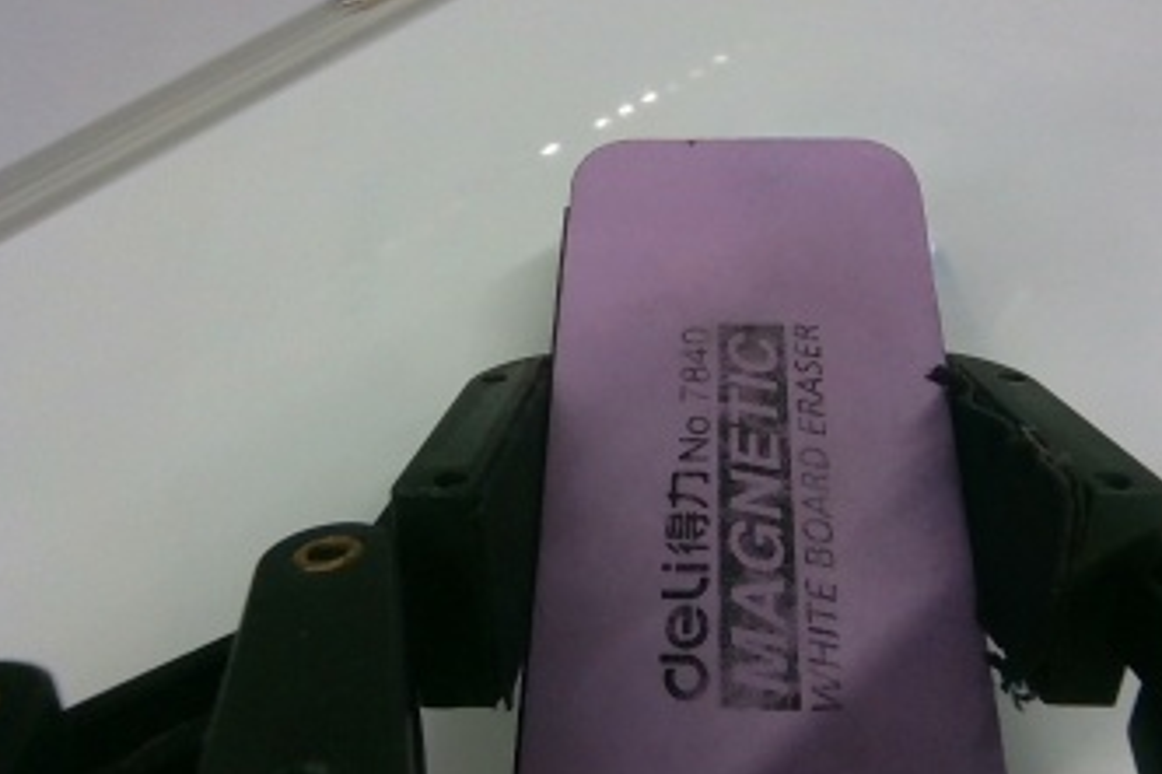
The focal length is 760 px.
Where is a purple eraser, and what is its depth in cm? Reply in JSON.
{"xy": [757, 660], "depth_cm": 7.5}
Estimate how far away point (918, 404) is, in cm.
8.7
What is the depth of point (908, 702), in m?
0.074
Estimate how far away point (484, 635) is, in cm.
7.0
